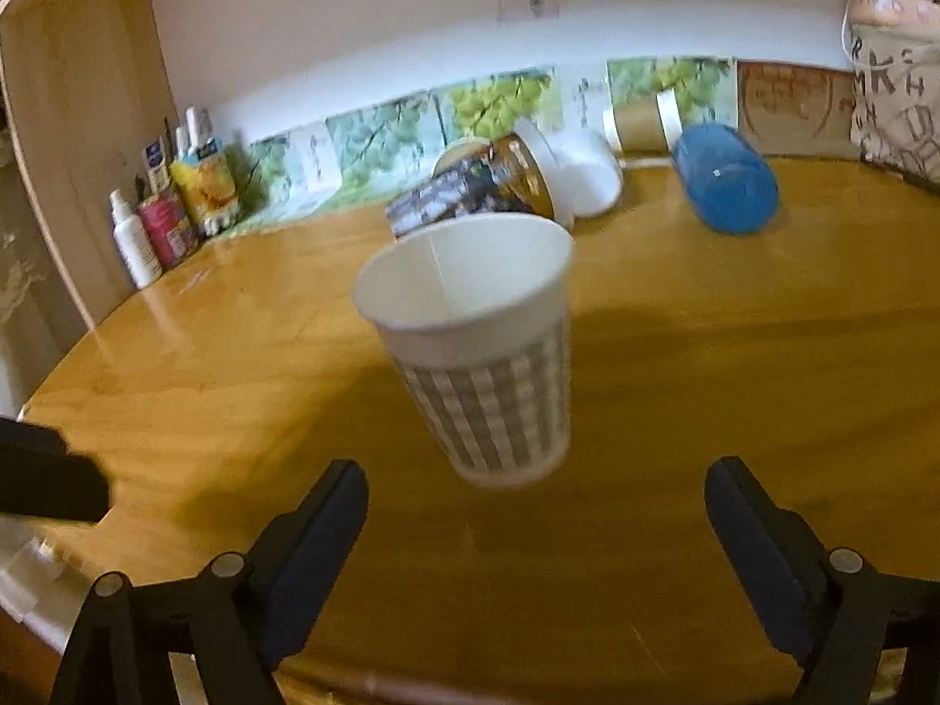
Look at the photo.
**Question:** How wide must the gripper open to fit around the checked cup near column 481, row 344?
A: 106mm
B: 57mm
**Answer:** B

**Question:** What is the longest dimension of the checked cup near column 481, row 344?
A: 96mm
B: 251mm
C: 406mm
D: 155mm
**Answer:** A

